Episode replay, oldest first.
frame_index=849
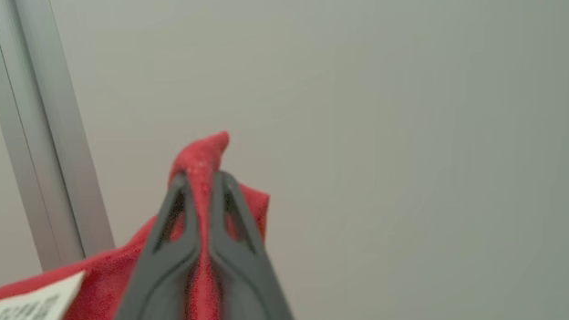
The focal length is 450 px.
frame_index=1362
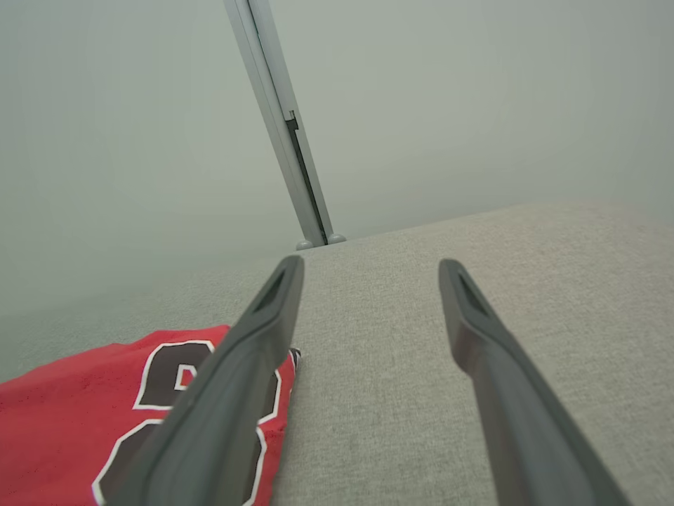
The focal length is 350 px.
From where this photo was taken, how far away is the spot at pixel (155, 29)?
approximately 573mm
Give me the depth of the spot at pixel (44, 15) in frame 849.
approximately 333mm
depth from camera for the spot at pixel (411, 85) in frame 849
approximately 364mm
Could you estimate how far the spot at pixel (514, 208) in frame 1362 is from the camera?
approximately 408mm
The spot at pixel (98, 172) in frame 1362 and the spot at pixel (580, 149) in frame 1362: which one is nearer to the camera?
the spot at pixel (580, 149) in frame 1362
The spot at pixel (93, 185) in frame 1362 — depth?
approximately 714mm
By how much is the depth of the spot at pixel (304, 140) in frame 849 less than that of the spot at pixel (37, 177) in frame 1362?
350mm
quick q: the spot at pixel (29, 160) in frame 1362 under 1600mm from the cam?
yes
